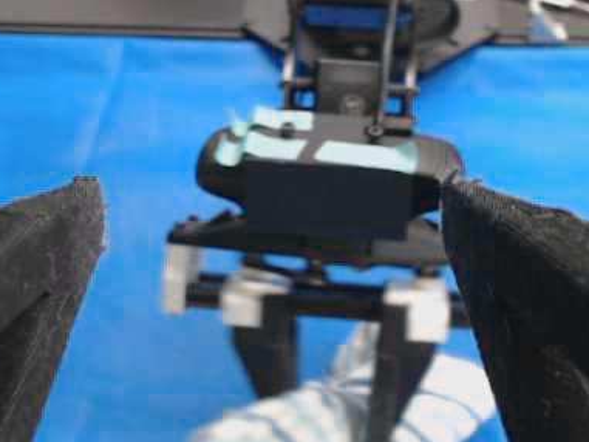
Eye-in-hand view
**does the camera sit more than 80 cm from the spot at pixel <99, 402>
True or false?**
false

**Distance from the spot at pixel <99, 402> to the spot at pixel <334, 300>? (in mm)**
180 mm

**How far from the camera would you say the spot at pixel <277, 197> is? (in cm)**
33.3 cm

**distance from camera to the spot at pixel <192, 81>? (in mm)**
760 mm

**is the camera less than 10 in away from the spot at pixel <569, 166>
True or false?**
false

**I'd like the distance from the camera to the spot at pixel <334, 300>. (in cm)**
38.7 cm

